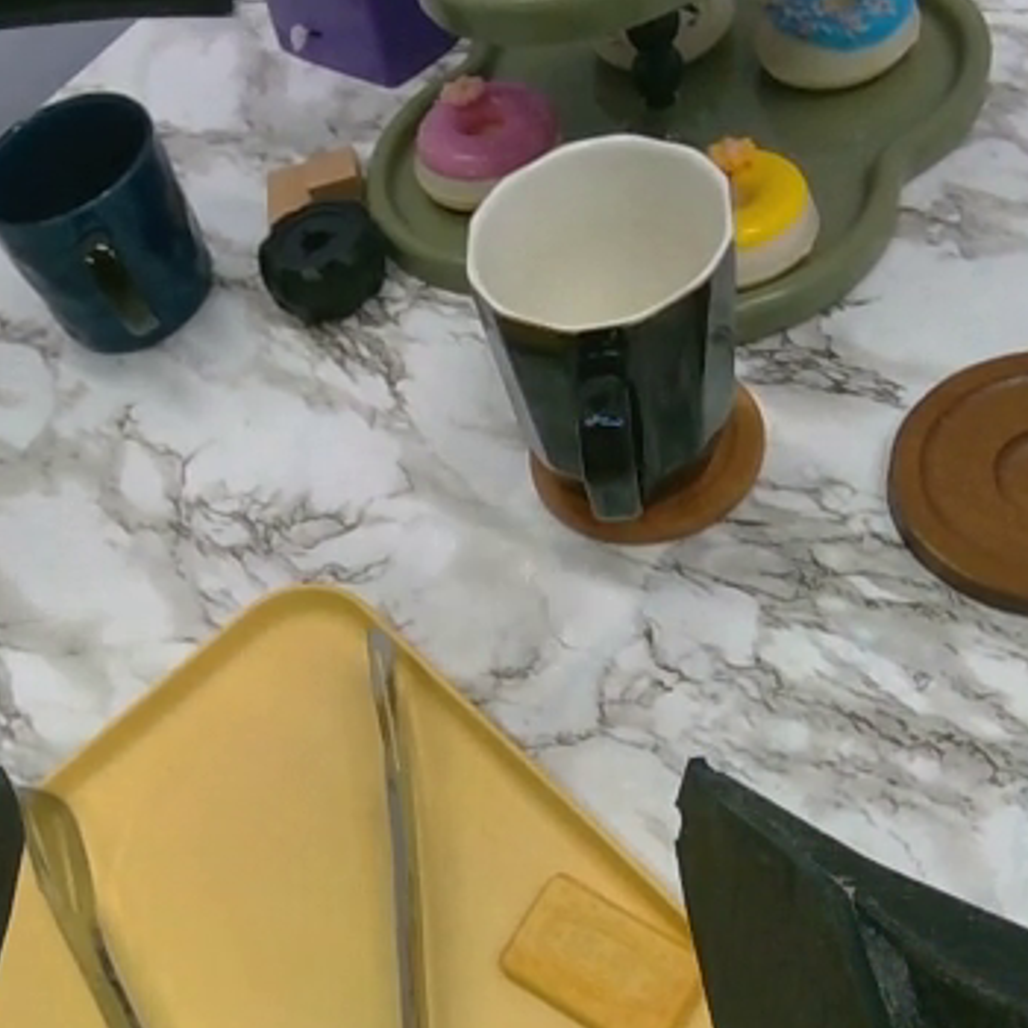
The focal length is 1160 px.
Between the blue mug and the image centre, which has the larger pixel x-coordinate, the object or the centre? -> the centre
On which side should I place a label so it stays clear of the blue mug, right or left? -> right
